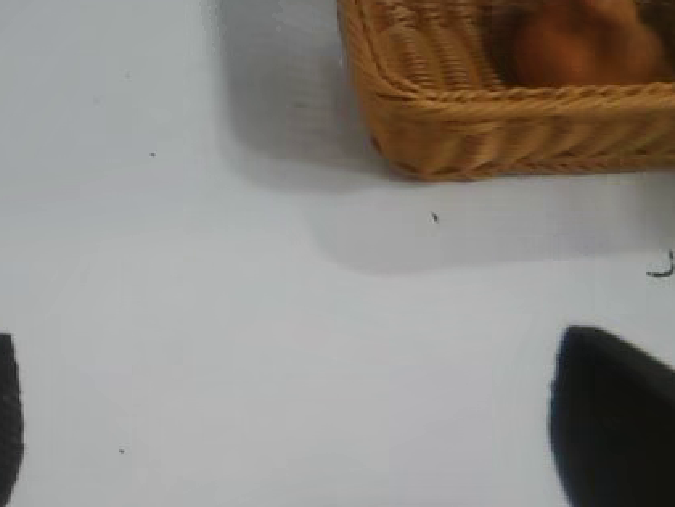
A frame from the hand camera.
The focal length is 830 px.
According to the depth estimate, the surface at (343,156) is 47.8 cm from the camera.
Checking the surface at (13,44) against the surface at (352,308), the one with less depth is the surface at (352,308).
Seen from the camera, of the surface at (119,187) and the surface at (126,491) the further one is the surface at (119,187).
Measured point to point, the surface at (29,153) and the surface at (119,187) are 5.7 cm apart.
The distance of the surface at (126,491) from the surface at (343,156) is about 22.1 cm.
